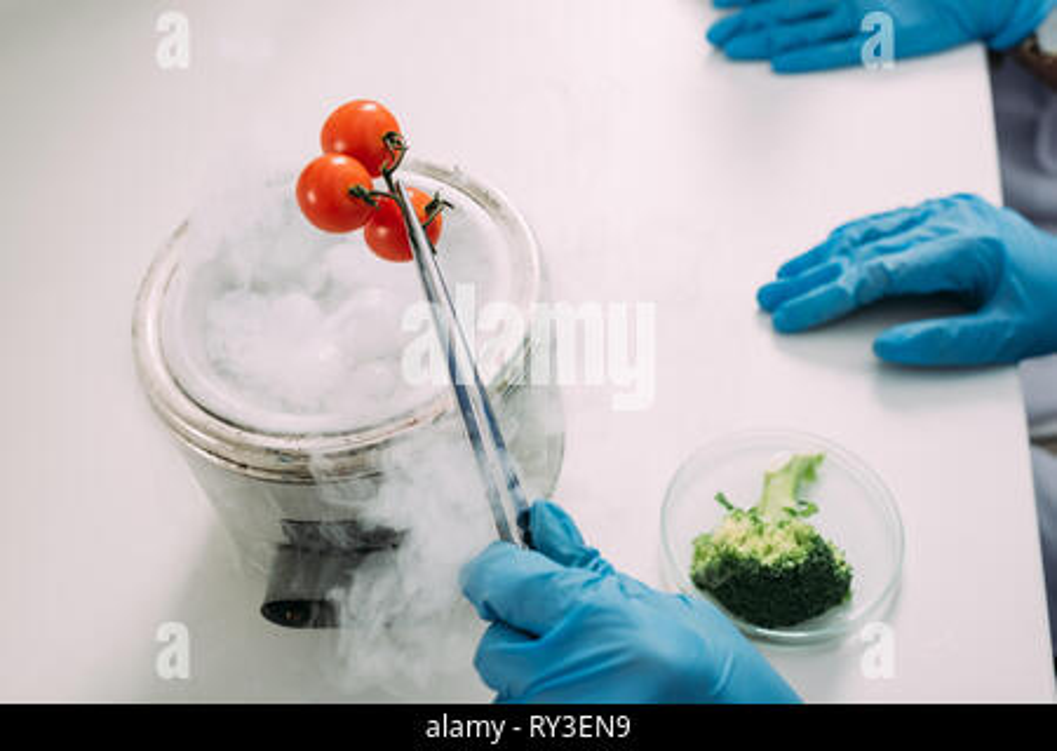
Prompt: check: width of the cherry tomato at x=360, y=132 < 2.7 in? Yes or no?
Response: yes

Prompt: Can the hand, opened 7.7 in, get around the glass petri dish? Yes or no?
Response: yes

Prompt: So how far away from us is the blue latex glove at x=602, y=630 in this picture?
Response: about 19.5 in

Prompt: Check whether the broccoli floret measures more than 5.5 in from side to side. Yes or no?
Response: no

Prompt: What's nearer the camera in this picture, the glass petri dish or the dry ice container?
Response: the dry ice container

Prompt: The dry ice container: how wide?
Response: about 5.9 in

